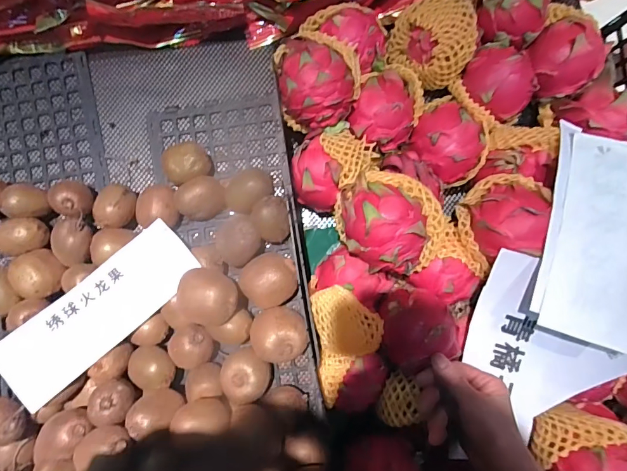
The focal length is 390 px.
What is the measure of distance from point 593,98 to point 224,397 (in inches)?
23.96

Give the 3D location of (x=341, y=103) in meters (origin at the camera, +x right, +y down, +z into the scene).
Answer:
(0.032, -0.158, 0.467)

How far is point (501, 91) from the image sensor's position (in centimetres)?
51.8

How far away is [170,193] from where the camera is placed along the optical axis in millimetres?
506

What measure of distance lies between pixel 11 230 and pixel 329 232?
0.43 m

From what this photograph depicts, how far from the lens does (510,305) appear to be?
0.46 metres

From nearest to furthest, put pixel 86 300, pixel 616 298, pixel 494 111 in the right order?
pixel 616 298 → pixel 86 300 → pixel 494 111

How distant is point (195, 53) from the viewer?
0.57 meters

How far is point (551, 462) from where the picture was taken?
42.4 centimetres

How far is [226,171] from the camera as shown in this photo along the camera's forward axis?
1.839 feet

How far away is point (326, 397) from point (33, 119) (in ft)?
1.88

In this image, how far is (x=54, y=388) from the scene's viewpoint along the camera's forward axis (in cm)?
43.0

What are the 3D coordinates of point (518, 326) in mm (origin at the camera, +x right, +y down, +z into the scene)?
(233, 104, 466)

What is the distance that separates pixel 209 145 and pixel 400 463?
1.579ft

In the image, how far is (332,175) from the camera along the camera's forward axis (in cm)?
46.9

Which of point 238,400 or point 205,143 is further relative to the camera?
point 205,143

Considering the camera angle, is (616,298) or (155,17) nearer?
(616,298)

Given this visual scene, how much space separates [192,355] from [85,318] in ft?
0.46

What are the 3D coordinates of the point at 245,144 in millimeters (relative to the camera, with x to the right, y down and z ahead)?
(-101, -134, 565)

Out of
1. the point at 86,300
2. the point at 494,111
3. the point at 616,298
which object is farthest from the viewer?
the point at 494,111

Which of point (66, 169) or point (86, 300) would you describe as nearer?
point (86, 300)

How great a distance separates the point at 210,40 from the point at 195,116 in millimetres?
118

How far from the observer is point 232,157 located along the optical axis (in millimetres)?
562
